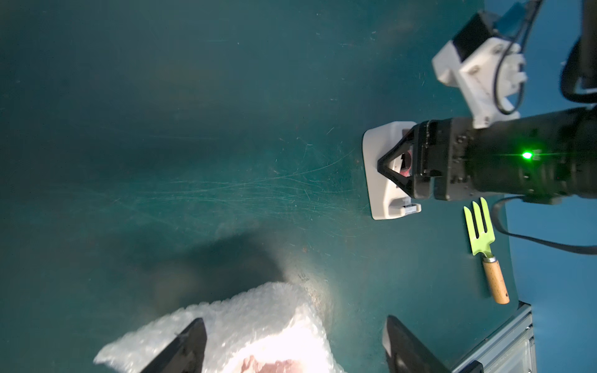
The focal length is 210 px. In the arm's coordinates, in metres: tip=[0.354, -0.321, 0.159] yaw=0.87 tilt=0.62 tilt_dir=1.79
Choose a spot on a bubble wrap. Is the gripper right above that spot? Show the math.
Bubble wrap: pixel (266, 325)
Where the gripper would land: (243, 242)
Error right in the picture ≈ 0.006 m
Error up in the picture ≈ -0.047 m
Picture right, in the arm's axes = (cos(yaw), sin(yaw)) = (cos(0.87), sin(0.87)) = (0.645, 0.764)
Picture up, in the arm's axes = (-sin(yaw), cos(yaw)) = (-0.764, 0.645)
Move = error right * picture right + error up * picture up = 0.006 * (0.645, 0.764) + (-0.047) * (-0.764, 0.645) = (0.040, -0.026) m
Target = tip + move = (0.354, -0.321) + (0.040, -0.026) = (0.394, -0.347) m
Distance to move = sqrt(0.040^2 + (-0.026)^2) = 0.048 m
Lined up (within 0.02 m)? 0.048 >= 0.02, so no
